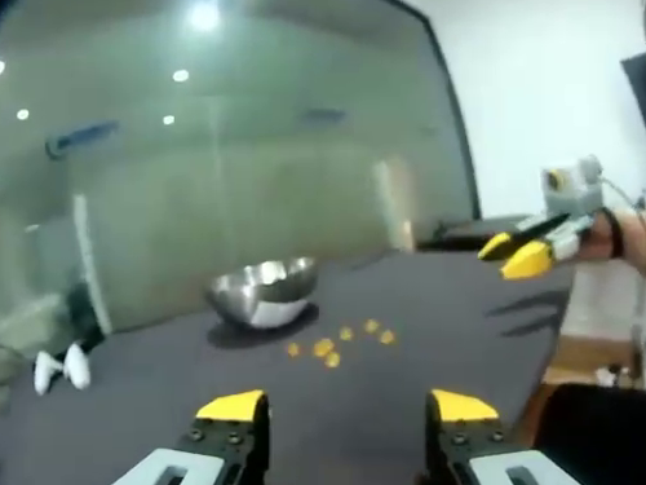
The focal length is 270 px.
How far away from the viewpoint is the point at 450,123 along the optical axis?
1355 mm

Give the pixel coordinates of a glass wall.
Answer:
[211,157]

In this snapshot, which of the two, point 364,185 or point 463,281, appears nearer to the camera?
point 463,281

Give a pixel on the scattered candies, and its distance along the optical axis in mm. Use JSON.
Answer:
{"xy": [323, 348], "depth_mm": 327}

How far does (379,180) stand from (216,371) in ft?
3.025

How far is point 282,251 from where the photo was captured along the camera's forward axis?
0.838 meters

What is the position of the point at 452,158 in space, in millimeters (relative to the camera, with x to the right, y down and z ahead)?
(704, -479, 1348)

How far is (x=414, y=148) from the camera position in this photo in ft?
3.829

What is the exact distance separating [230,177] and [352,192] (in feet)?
1.436

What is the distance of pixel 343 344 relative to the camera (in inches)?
12.85

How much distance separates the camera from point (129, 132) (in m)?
0.570

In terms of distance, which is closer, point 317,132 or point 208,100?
point 208,100

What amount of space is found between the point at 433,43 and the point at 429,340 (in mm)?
1866

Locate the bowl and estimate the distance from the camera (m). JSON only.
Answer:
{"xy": [265, 292], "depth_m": 0.360}

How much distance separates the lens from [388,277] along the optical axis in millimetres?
604

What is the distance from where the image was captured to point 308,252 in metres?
0.885

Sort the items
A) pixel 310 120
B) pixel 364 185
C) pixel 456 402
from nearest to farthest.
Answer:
pixel 456 402, pixel 310 120, pixel 364 185

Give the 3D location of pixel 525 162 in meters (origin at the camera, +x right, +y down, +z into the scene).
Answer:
(1.098, -0.474, 1.169)

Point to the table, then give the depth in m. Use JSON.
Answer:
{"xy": [186, 401], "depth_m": 0.241}

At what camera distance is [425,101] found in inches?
48.63

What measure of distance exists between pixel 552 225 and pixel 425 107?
3.968 ft
